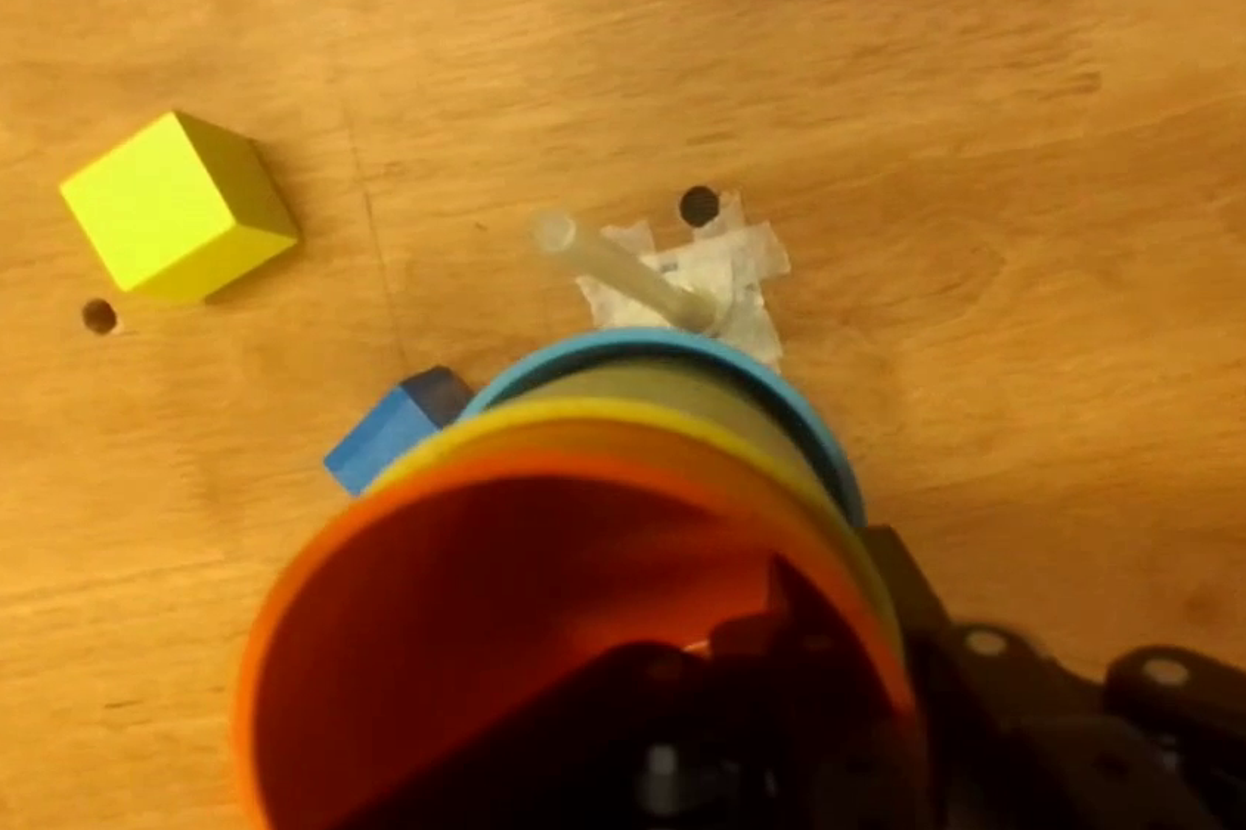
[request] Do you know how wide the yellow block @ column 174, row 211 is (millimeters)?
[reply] 44
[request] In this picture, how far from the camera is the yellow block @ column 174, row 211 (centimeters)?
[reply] 24.3
